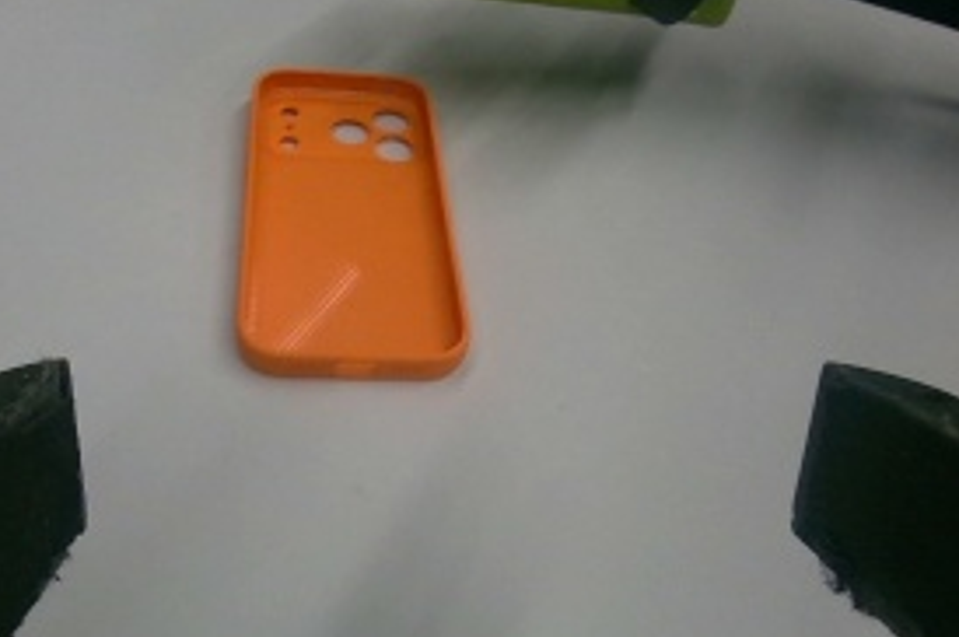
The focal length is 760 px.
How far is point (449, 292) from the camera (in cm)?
26.7
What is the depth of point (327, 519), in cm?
21.0
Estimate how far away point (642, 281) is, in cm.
28.7
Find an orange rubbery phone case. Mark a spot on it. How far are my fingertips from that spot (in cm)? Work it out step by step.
Where the fingertips would meet: at (436, 390), depth ≈ 11.4 cm
Orange rubbery phone case: at (351, 288), depth ≈ 26.4 cm
Ahead = object depth - fingertip depth = 26.4 - 11.4 = 15.0 cm
Right of the fingertips ≈ -1.6 cm
Down from the fingertips ≈ -2.5 cm
Straight-line distance = sqrt(ahead^2 + right^2 + down^2) = sqrt(15.0^2 + (-1.6)^2 + (-2.5)^2) = 15.3 cm
